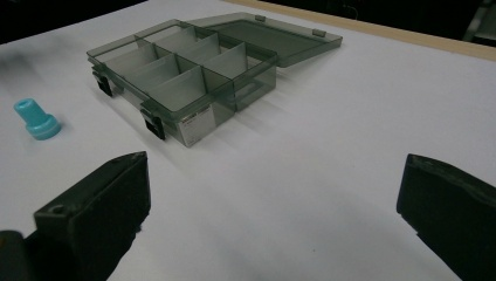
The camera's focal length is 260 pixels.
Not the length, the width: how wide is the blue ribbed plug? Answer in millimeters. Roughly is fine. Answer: Approximately 23 mm
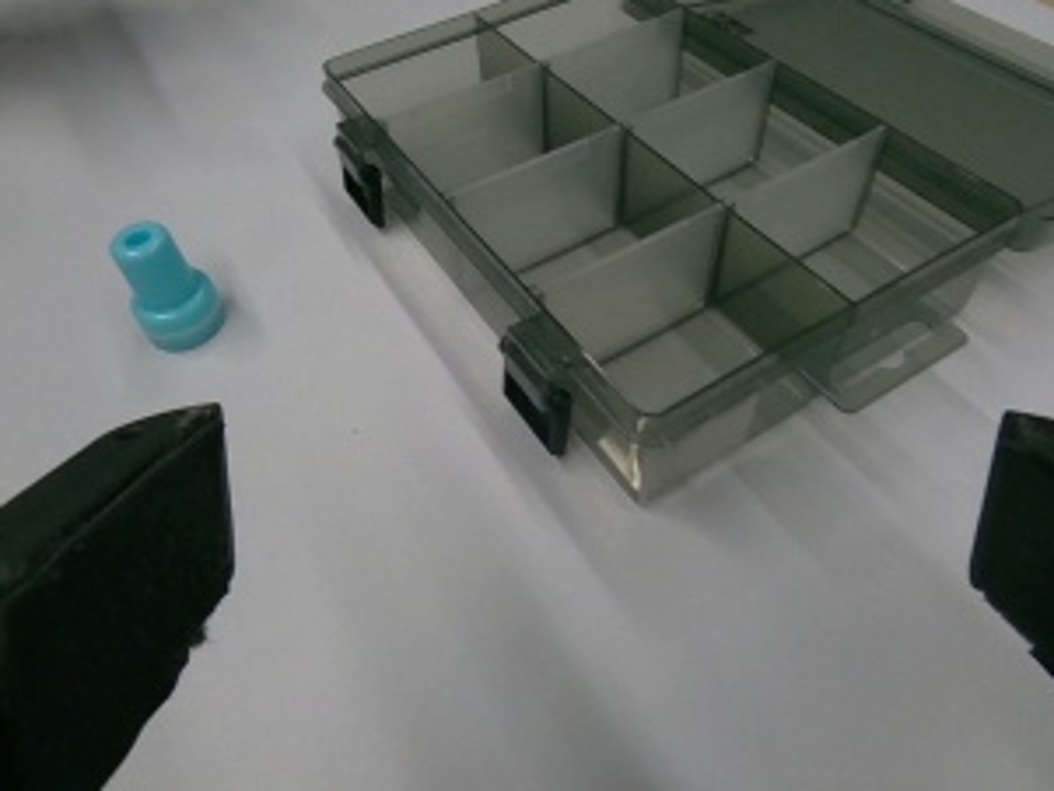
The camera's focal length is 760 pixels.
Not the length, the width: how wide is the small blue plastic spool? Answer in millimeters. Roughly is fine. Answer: Approximately 22 mm
